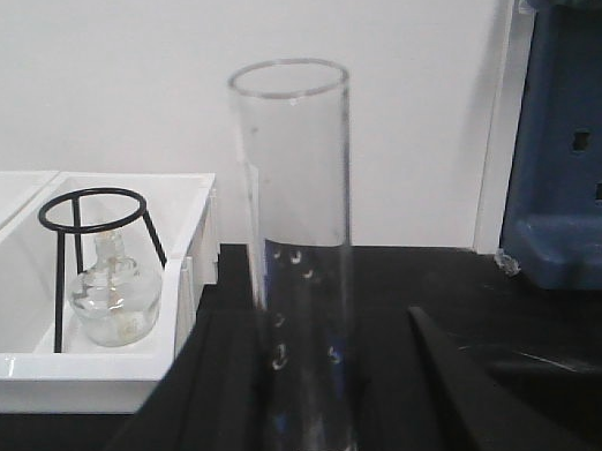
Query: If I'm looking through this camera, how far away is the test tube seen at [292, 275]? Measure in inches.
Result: 3.9 in
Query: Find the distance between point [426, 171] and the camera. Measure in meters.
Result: 0.629 m
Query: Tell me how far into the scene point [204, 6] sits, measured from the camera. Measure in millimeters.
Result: 560 mm
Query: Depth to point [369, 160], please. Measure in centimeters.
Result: 62.5 cm
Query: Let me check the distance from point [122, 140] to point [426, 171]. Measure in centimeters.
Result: 33.2 cm
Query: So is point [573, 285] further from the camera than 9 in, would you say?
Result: Yes
